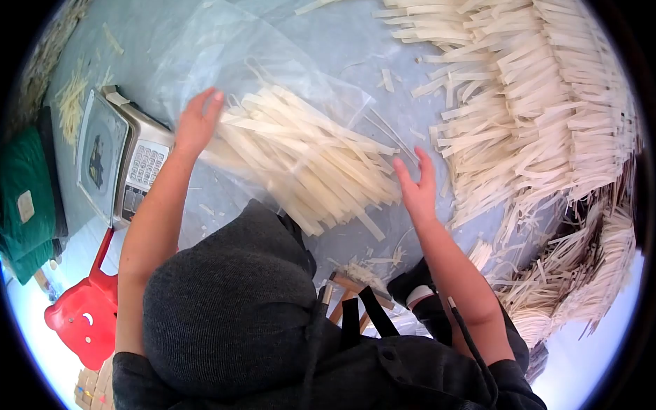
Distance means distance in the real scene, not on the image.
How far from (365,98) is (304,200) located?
0.223m

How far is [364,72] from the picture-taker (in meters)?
0.382

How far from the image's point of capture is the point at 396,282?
637 mm

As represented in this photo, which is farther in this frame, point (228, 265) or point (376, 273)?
point (376, 273)

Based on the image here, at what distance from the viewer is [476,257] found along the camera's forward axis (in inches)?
23.55

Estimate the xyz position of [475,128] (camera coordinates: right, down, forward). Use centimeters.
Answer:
(36.4, -18.6, 41.1)

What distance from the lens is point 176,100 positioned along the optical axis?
0.360 m

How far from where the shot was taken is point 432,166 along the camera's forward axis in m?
0.376

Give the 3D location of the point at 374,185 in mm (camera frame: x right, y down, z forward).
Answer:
(90, -39, 411)

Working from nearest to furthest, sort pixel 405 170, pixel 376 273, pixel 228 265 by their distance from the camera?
pixel 228 265 → pixel 405 170 → pixel 376 273

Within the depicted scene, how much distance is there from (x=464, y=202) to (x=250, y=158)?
0.551 metres

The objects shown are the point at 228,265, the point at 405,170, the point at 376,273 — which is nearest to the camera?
the point at 228,265

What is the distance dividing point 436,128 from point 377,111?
15.2 centimetres

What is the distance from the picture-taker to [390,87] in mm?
395

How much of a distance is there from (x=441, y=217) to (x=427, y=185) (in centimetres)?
24.1

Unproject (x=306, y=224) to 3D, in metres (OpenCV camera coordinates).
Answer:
(-0.041, 0.037, 0.414)

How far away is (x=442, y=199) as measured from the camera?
1.685 feet

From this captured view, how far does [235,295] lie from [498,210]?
755 mm

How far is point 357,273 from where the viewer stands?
597 mm

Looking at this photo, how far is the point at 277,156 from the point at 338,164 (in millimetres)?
113

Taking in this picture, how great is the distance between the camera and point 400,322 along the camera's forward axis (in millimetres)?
783
